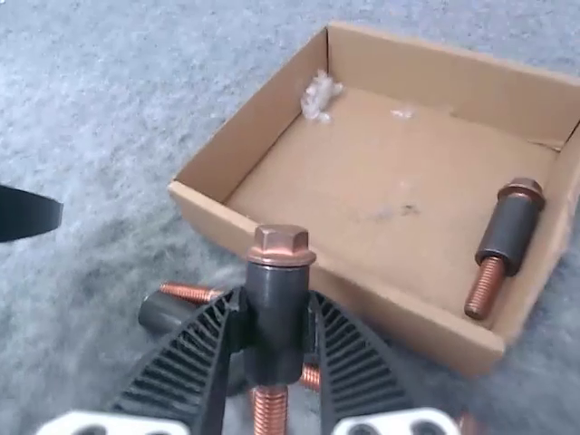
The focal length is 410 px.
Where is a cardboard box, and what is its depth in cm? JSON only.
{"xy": [381, 309], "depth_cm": 15.5}
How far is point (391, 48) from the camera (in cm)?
24.5
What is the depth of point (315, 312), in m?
0.113
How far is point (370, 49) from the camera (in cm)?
25.3
